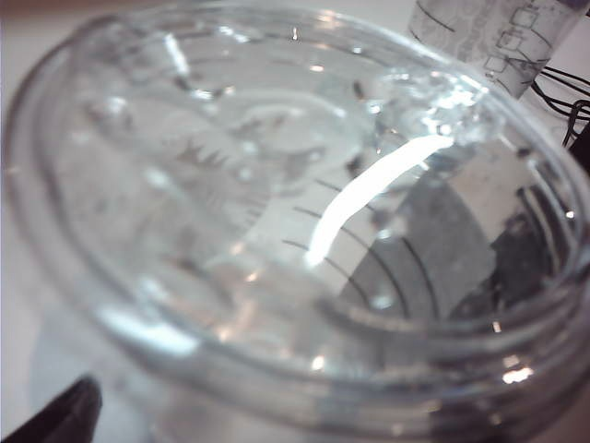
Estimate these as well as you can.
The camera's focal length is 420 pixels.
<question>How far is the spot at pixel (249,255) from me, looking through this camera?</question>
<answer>Roughly 20.6 cm</answer>
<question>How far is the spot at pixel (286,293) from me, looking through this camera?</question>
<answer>Roughly 19.3 cm</answer>
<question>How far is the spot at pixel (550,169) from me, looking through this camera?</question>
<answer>Roughly 31.7 cm</answer>
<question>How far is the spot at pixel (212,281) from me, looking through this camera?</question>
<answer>Roughly 19.0 cm</answer>
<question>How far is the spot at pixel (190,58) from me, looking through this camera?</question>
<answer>Roughly 30.3 cm</answer>
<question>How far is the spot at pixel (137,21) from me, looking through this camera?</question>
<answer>Roughly 30.6 cm</answer>
